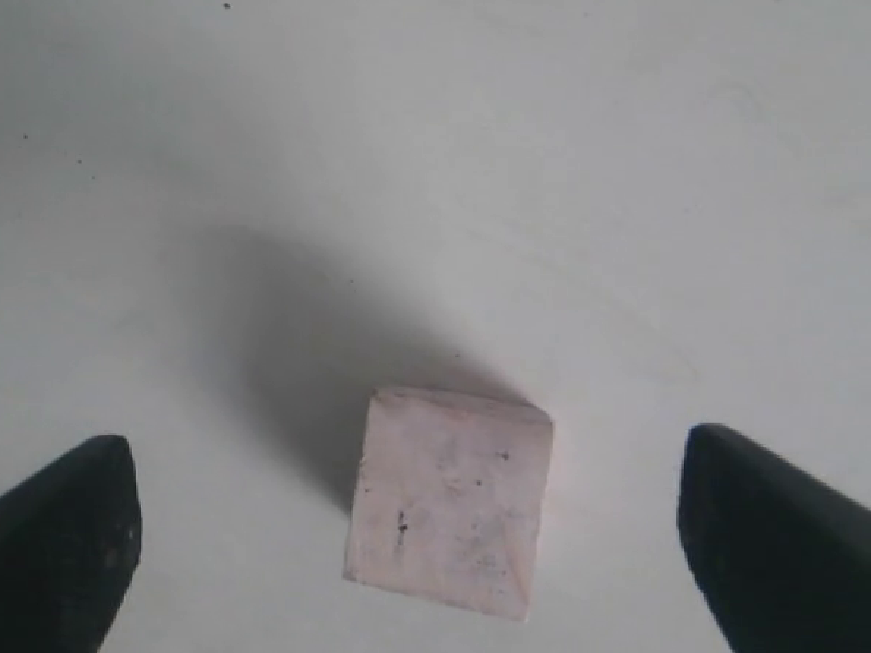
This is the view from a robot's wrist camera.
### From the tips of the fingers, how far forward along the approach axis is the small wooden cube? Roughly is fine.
About 1 inch

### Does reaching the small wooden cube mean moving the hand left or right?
Right

